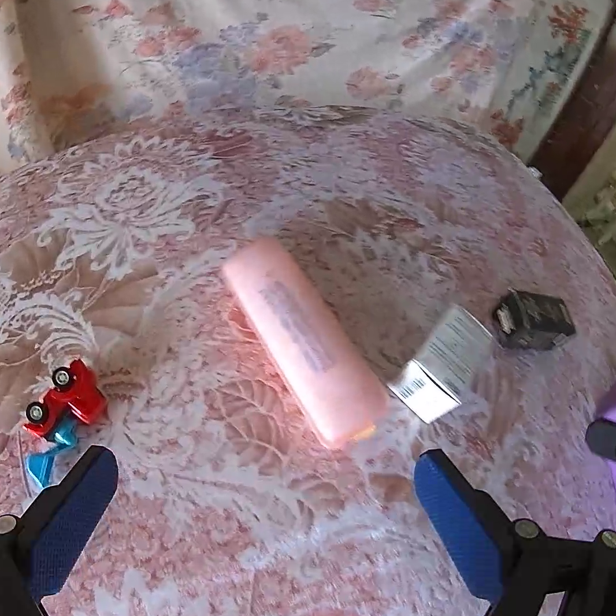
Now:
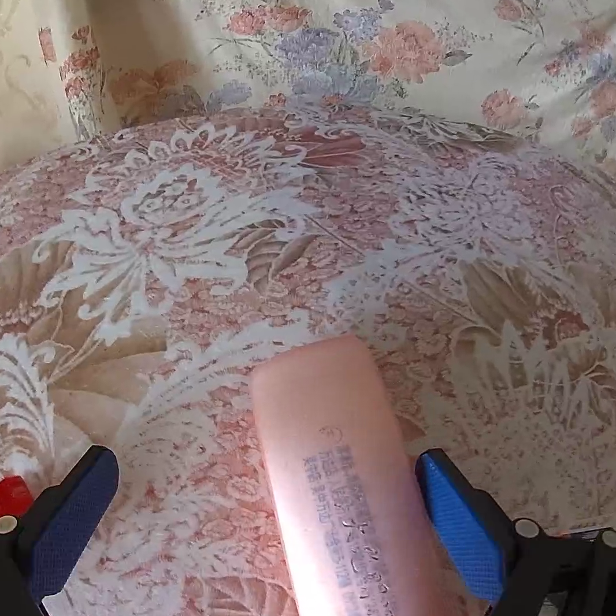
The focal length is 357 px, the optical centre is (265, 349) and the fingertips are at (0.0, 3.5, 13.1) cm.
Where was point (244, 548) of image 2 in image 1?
[233, 364]
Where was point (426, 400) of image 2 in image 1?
[313, 271]
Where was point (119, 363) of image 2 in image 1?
[130, 286]
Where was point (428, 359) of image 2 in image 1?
[309, 252]
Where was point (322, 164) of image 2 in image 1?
[225, 155]
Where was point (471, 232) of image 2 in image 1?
[330, 182]
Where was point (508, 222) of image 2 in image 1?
[357, 172]
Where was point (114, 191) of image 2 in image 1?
[86, 192]
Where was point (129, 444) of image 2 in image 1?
[149, 326]
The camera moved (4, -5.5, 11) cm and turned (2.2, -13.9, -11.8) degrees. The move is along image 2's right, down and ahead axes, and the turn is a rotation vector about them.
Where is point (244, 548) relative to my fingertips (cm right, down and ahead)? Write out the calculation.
Match in image 1: (233, 364)
Lens distortion: too large to triangulate
Depth: about 11.8 cm
Right of the camera: about -0.8 cm
Down from the camera: about 7.4 cm
From the fingertips = (right, down, depth) - fingertips = (-0.8, 7.4, 11.8) - (0.0, 3.5, 13.1) = (-0.8, 3.9, -1.3) cm
Between the fingers? no
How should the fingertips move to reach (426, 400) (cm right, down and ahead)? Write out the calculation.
Match in image 1: (313, 271)
Lens distortion: large, but it mostly cancels out here
With the camera's turn undone = (313, 271) rotated by (-2.2, 13.9, 11.8) degrees = (420, 302)
Parallax in y = 302 - 400 = -98 px
Pixels from centre = 302 - 349 = -47 px
Depth = (focal length * move down - pixels from centre * move ahead) / parallax = (357 * (-5.5) - (-47) * 11) / (-98) = (-1963.5 - (-517)) / (-98) = -1446.5 / (-98) = 14.8 cm
Right of the camera: about 7.2 cm
Down from the camera: about 2.3 cm
From the fingertips = (right, down, depth) - fingertips = (7.2, 2.3, 14.8) - (0.0, 3.5, 13.1) = (7.2, -1.2, 1.7) cm
Between the fingers? no
